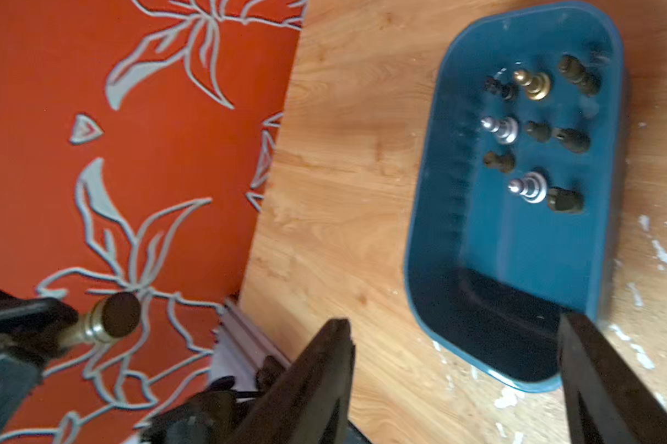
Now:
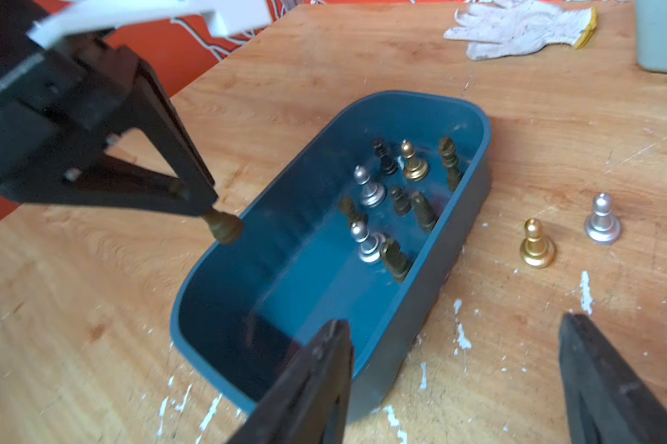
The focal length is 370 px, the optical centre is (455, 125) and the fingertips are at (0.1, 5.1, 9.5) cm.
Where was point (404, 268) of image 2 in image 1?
[574, 201]
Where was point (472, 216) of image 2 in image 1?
[626, 122]
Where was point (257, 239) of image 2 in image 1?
[431, 213]
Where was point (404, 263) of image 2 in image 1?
[573, 199]
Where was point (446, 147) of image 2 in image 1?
[568, 66]
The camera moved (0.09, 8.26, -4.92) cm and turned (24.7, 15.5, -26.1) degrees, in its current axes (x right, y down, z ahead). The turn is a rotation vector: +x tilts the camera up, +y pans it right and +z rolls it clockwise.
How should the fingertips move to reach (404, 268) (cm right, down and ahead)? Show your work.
In image 1: (574, 201)
Lens distortion: small
With the camera's turn undone = (574, 201) rotated by (-24.7, -15.5, 26.1) degrees = (392, 418)
Shift in y = 418 − 268 = 150 px
Pixels from centre = 418 − 125 = 293 px
Depth = (focal length × move down − pixels from centre × move ahead) / shift = (370 × 8.26 − 293 × (-4.92)) / 150 = (3056.2 − (-1441.56)) / 150 = 4497.76 / 150 = 30.0 cm
Right of the camera ≈ -4.1 cm
Down from the camera ≈ 10.8 cm
Offset = (right, down, depth) − fingertips = (-4.1, 10.8, 30.0) − (0.1, 5.1, 9.5) = (-4.2, 5.7, 20.5) cm
If I closed now, would that point be between the fingertips? no
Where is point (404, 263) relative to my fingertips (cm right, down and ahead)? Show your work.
In image 1: (573, 199)
Lens distortion: small
With the camera's turn undone = (573, 199) rotated by (-24.7, -15.5, 26.1) degrees = (392, 415)
Shift in y = 415 − 263 = 152 px
Pixels from centre = 415 − 125 = 290 px
Depth = (focal length × move down − pixels from centre × move ahead) / shift = (370 × 8.26 − 290 × (-4.92)) / 152 = (3056.2 − (-1426.8)) / 152 = 4483 / 152 = 29.5 cm
Right of the camera ≈ -4.0 cm
Down from the camera ≈ 10.3 cm
Offset = (right, down, depth) − fingertips = (-4.0, 10.3, 29.5) − (0.1, 5.1, 9.5) = (-4.1, 5.2, 20.0) cm
If I closed now, would that point be between the fingertips? no
